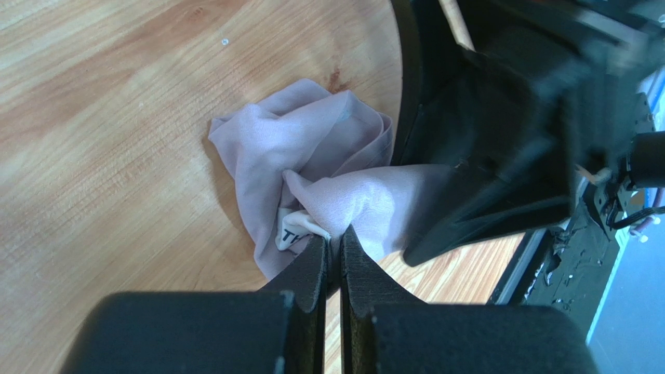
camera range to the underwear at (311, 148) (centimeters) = 17
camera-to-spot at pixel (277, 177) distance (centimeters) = 16
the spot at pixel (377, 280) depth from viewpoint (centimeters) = 9
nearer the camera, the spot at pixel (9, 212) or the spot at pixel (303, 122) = spot at pixel (9, 212)
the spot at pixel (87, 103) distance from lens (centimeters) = 13
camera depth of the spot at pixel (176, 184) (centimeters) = 14
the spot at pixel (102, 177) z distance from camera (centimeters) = 13
